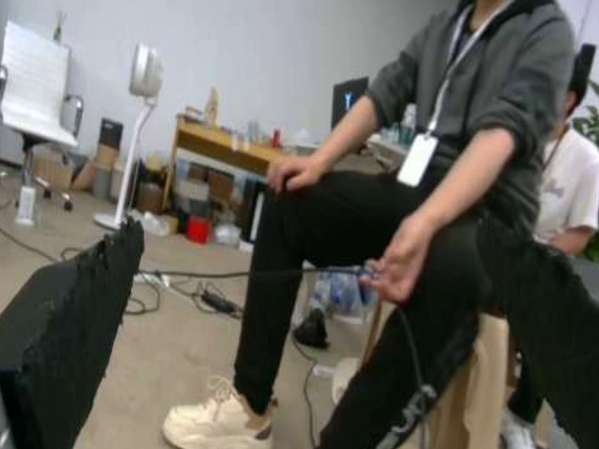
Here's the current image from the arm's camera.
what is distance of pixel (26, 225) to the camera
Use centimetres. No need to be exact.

226 centimetres

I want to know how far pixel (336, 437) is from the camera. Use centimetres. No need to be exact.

81 centimetres

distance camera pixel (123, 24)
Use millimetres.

4242 millimetres

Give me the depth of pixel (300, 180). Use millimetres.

1024 millimetres

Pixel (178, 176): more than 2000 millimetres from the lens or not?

yes

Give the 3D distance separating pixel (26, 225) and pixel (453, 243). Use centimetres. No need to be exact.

238 centimetres

